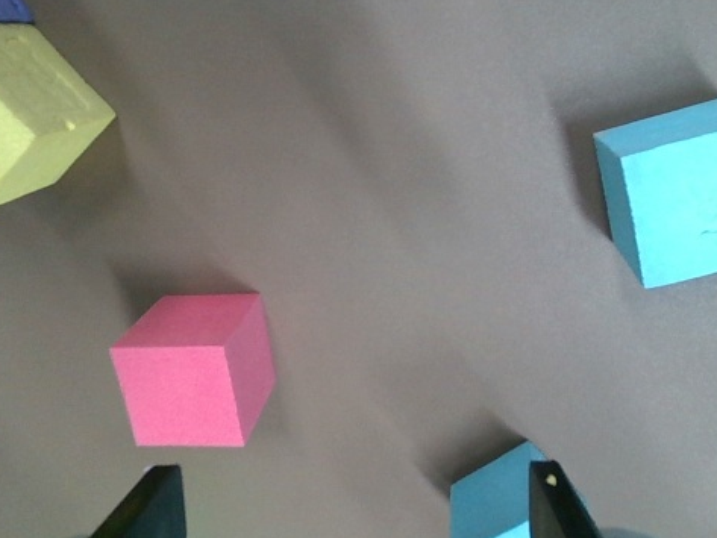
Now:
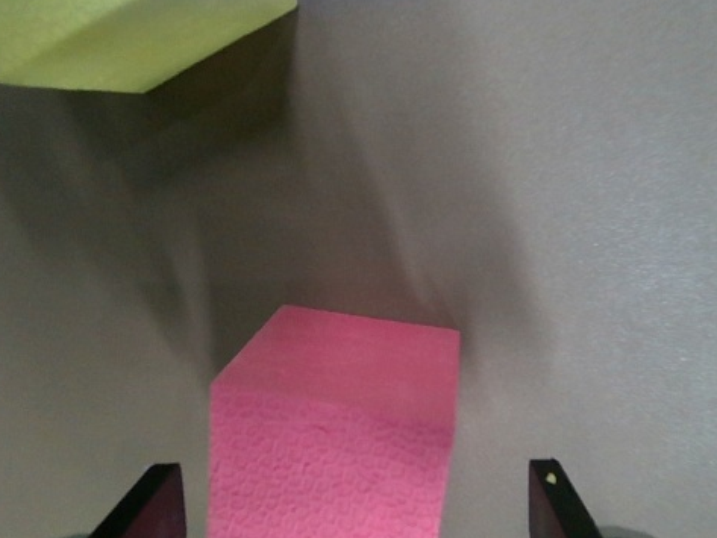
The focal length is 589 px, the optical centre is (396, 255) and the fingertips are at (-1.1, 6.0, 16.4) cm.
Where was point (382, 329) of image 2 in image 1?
[208, 301]
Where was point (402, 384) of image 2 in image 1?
[206, 330]
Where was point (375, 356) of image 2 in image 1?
[201, 318]
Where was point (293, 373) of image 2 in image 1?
[155, 334]
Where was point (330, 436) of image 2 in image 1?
[171, 362]
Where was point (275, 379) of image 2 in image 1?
[144, 340]
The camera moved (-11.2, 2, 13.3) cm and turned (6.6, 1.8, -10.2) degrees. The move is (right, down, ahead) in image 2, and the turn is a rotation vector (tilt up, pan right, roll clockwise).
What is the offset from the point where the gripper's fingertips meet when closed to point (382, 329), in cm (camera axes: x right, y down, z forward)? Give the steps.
In image 1: (208, 301)
Lens distortion: small
With the camera's turn undone = (208, 301) rotated by (-6.6, -1.8, 10.2) degrees = (174, 334)
Shift in x = 174 - 382 = -208 px
Pixels from centre = 174 - 396 = -222 px
Depth = (focal length × move right - pixels from centre × move ahead) / shift = (589 × (-11.2) - (-222) × 13.3) / (-208) = (-6596.8 - (-2952.6)) / (-208) = -3644.2 / (-208) = 17.5 cm
Right of the camera = (x - centre x) × depth / focal length = (382 - 396) × 17.5 / 589 = -0.4 cm
Down from the camera = (y - centre y) × depth / focal length = (329 - 255) × 17.5 / 589 = 2.2 cm
Offset = (right, down, depth) - fingertips = (-0.4, 2.2, 17.5) - (-1.1, 6.0, 16.4) = (0.7, -3.8, 1.1) cm
Between the fingers? no
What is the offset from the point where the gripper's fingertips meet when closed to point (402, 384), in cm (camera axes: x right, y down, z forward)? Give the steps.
In image 1: (206, 330)
Lens distortion: small
With the camera's turn undone = (206, 330) rotated by (-6.6, -1.8, 10.2) degrees = (165, 363)
Shift in x = 165 - 402 = -237 px
Pixels from centre = 165 - 396 = -231 px
Depth = (focal length × move right - pixels from centre × move ahead) / shift = (589 × (-11.2) - (-231) × 13.3) / (-237) = (-6596.8 - (-3072.3)) / (-237) = -3524.5 / (-237) = 14.9 cm
Right of the camera = (x - centre x) × depth / focal length = (402 - 396) × 14.9 / 589 = 0.2 cm
Down from the camera = (y - centre y) × depth / focal length = (384 - 255) × 14.9 / 589 = 3.3 cm
Offset = (right, down, depth) - fingertips = (0.2, 3.3, 14.9) - (-1.1, 6.0, 16.4) = (1.3, -2.7, -1.5) cm
Between the fingers? no
